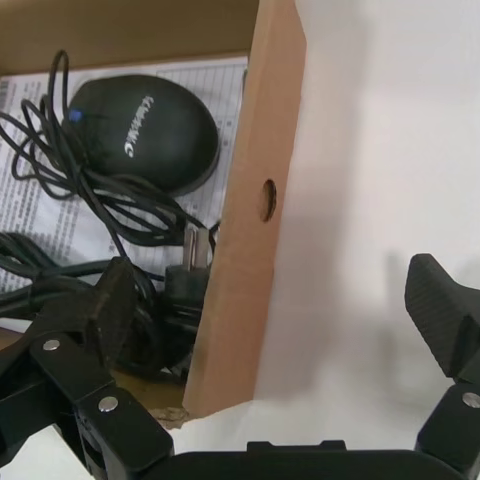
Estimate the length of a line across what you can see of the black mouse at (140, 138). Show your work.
True size: about 4.7 cm
Edges: (130, 174), (159, 78)
Size in pixels = sqrt((159 - 130)^2 + (174 - 78)^2) = 100 px
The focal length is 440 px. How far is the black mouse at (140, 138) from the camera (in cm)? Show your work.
Distance from the camera = focal length * true size / size in pixels = 440 * 4.7 / 100 = 20.7 cm
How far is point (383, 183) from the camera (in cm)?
18.2
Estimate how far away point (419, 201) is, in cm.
17.6
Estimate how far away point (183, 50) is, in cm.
23.0
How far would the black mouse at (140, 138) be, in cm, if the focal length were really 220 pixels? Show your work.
Distance from the camera = focal length * true size / size in pixels = 220 * 4.7 / 100 = 10.3 cm
